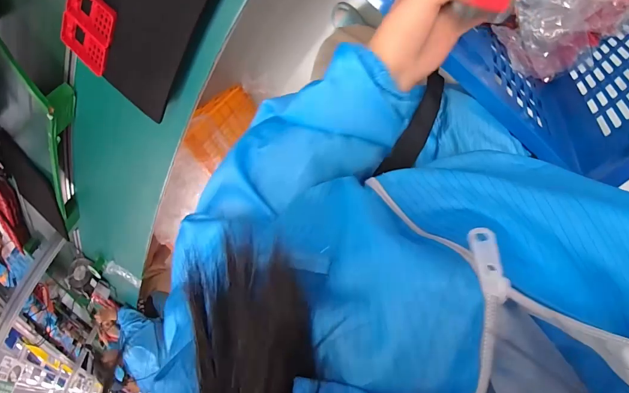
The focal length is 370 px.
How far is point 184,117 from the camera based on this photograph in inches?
22.97

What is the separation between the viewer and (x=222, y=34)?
466 millimetres

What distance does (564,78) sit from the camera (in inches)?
18.79

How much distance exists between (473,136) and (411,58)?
0.106 meters

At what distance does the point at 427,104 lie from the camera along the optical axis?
356 mm

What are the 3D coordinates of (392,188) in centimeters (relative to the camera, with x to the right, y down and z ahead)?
(5.1, -0.5, 24.0)

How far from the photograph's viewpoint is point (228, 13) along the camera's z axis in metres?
0.441

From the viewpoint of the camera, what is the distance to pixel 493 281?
12.5 cm

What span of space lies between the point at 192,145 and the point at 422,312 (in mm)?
1103

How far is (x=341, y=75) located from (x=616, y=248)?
0.718 ft

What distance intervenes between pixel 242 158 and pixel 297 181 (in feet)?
0.196

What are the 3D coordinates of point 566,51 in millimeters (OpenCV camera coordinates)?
(412, -237, 474)

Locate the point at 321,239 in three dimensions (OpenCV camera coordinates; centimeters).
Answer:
(0.3, 2.4, 20.3)

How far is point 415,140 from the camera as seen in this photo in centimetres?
34.1

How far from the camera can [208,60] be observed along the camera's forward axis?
1.641 ft

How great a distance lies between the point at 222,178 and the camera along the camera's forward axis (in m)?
0.324
